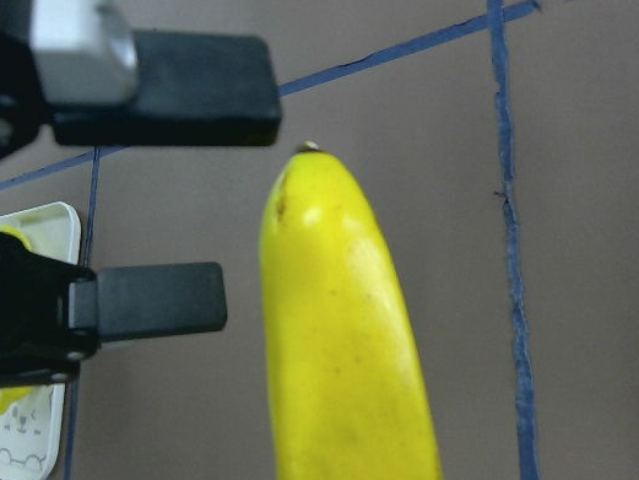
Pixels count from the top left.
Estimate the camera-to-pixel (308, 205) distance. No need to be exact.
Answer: 13 cm.
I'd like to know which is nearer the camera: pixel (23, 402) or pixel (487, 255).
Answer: Pixel (487, 255).
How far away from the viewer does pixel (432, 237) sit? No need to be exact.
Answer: 34 cm.
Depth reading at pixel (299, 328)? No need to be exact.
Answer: 12 cm.
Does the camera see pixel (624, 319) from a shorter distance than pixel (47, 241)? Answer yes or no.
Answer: Yes.
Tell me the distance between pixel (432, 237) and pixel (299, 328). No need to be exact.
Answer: 23 cm.
